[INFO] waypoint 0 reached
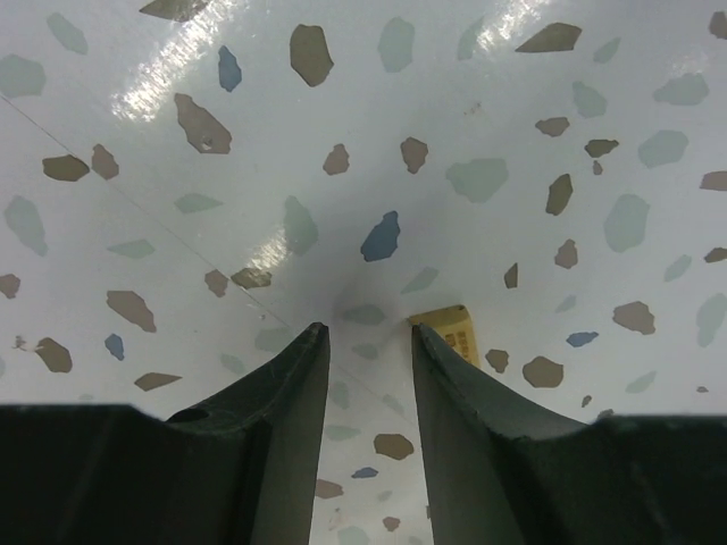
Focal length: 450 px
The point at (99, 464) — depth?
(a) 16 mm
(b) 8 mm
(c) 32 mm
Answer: c
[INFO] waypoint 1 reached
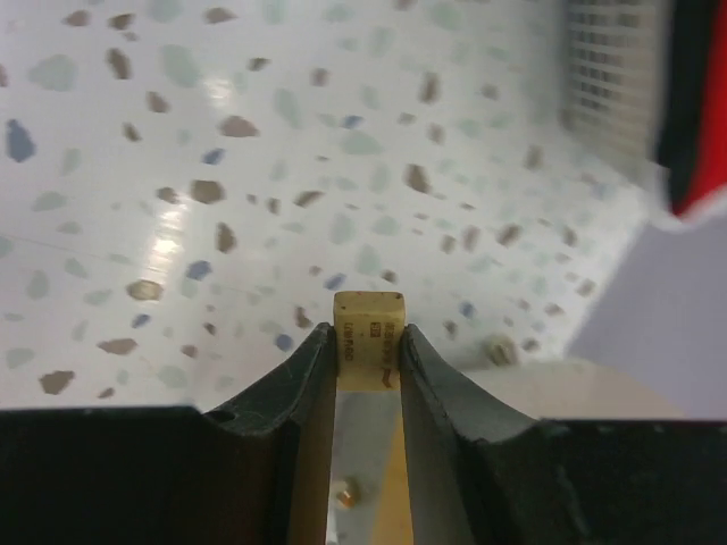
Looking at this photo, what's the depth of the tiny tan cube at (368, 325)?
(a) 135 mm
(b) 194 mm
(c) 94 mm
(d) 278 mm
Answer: a
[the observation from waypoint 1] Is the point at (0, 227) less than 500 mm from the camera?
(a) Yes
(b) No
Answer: a
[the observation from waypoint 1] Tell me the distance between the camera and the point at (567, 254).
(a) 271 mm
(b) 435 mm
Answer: b
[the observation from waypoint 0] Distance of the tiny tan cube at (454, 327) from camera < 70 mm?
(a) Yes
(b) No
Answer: b
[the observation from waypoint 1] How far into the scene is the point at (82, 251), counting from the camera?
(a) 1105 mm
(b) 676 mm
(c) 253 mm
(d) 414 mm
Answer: c
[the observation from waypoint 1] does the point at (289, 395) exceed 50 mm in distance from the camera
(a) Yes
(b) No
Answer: a
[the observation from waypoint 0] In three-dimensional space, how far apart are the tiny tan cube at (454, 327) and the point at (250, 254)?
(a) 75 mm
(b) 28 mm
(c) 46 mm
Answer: a
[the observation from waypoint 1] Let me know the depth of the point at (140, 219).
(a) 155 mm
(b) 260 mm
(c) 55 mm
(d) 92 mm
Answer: b
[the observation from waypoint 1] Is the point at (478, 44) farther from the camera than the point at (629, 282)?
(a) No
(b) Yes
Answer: a
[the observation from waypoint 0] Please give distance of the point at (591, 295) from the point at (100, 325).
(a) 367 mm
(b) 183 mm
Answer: b
